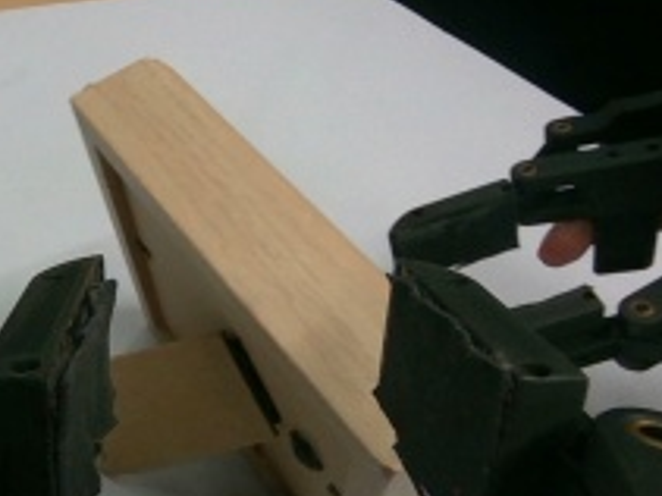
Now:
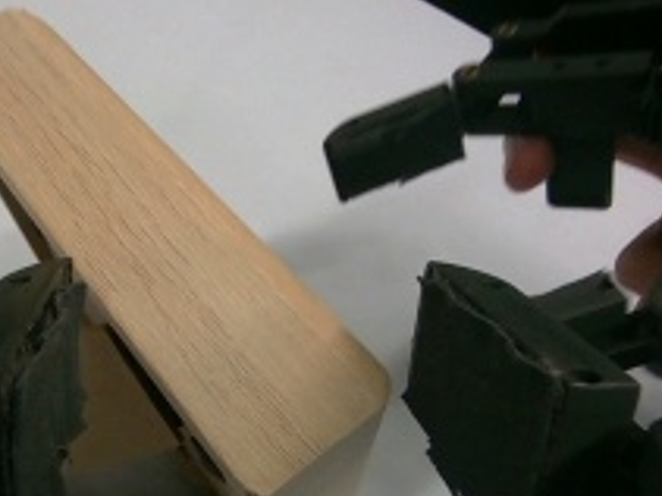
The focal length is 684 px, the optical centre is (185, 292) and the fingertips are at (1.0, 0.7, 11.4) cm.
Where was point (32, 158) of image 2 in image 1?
[180, 190]
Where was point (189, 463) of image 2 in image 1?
[264, 459]
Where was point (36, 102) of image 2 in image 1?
[178, 141]
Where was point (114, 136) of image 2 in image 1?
[248, 171]
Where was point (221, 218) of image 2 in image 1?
[343, 241]
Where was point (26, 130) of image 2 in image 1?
[172, 165]
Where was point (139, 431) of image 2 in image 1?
[236, 428]
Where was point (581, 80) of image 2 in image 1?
[631, 165]
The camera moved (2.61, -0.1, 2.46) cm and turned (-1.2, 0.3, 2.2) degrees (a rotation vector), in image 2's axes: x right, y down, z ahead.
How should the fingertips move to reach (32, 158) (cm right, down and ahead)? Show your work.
Match in image 1: (180, 190)
Lens distortion: small
Corrected for the turn = (180, 190) rotated by (1.2, -0.3, -2.2) degrees = (172, 176)
Parallax in x = 172 - 32 = 140 px
Pixels from centre = 172 - 185 = -13 px
Depth = (focal length × move right - pixels from centre × move ahead) / parallax = (684 × 2.61 - (-13) × 2.46) / 140 = (1785.24 - (-31.98)) / 140 = 1817.22 / 140 = 13.0 cm
Right of the camera = (x - centre x) × depth / focal length = (32 - 185) × 13.0 / 684 = -2.9 cm
Down from the camera = (y - centre y) × depth / focal length = (158 - 292) × 13.0 / 684 = -2.5 cm
From the fingertips = (right, down, depth) - fingertips = (-2.9, -2.5, 13.0) - (1.0, 0.7, 11.4) = (-3.9, -3.2, 1.6) cm
If I closed now, would that point be between the fingertips? no
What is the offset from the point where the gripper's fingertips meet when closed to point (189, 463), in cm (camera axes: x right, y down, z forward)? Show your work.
Match in image 1: (264, 459)
Lens distortion: small
Corrected for the turn = (264, 459) rotated by (1.2, -0.3, -2.2) degrees = (266, 441)
Parallax in x = 266 - 189 = 77 px
Pixels from centre = 266 - 185 = 81 px
Depth = (focal length × move right - pixels from centre × move ahead) / parallax = (684 × 2.61 - 81 × 2.46) / 77 = (1785.24 - 199.26) / 77 = 1585.98 / 77 = 20.6 cm
Right of the camera = (x - centre x) × depth / focal length = (189 - 185) × 20.6 / 684 = 0.1 cm
Down from the camera = (y - centre y) × depth / focal length = (463 - 292) × 20.6 / 684 = 5.2 cm
From the fingertips = (right, down, depth) - fingertips = (0.1, 5.2, 20.6) - (1.0, 0.7, 11.4) = (-0.9, 4.5, 9.2) cm
If I closed now, would that point be between the fingertips? no
